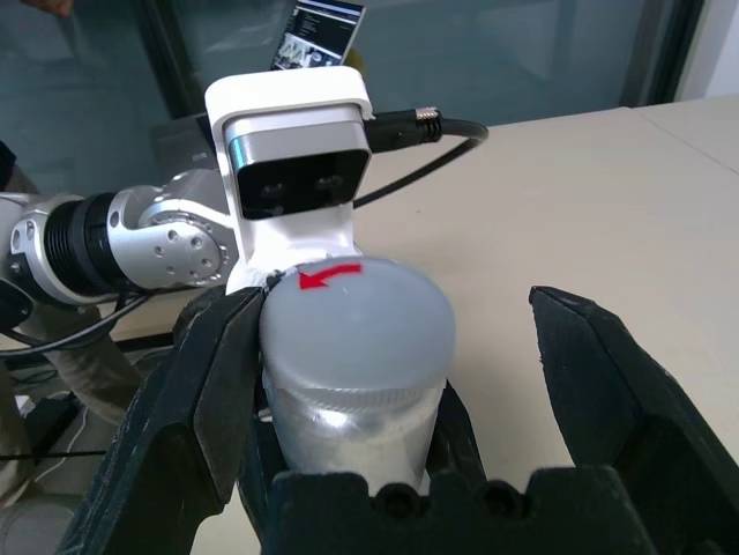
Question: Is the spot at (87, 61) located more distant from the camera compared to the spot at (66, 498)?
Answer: yes

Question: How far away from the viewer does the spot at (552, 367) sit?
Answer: ~11.0 centimetres

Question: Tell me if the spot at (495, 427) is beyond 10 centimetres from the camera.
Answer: yes

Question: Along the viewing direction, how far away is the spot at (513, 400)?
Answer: ~32.9 centimetres

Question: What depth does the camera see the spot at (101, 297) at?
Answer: ~26.5 centimetres

